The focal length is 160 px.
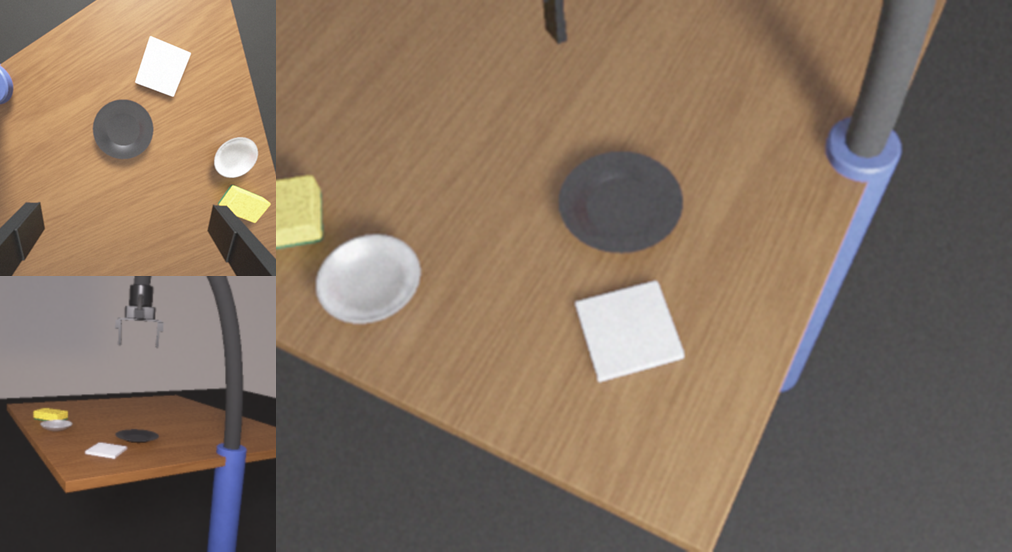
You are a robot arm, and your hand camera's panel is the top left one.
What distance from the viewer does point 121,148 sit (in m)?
0.405

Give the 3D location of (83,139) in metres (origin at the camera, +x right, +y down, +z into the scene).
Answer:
(-0.139, 0.005, 0.399)

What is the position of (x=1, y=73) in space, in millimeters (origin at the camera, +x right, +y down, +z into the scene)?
(-290, -136, 331)

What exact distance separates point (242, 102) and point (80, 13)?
0.413 metres

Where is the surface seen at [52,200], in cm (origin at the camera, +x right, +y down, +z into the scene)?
(-24.8, 18.2, 43.7)

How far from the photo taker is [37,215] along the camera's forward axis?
0.298 feet

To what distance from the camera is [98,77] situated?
366 mm

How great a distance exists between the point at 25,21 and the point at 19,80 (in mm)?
832

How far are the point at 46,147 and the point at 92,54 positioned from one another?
0.252 metres

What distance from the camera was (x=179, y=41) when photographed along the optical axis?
0.361m

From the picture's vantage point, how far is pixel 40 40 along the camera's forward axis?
0.340m

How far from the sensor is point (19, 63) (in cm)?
34.6

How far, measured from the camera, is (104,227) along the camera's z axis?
47.4 centimetres

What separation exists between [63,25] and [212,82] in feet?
1.147

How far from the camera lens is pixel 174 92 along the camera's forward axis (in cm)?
38.0

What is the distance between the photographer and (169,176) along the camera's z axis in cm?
44.4

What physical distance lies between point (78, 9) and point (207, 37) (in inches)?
34.36
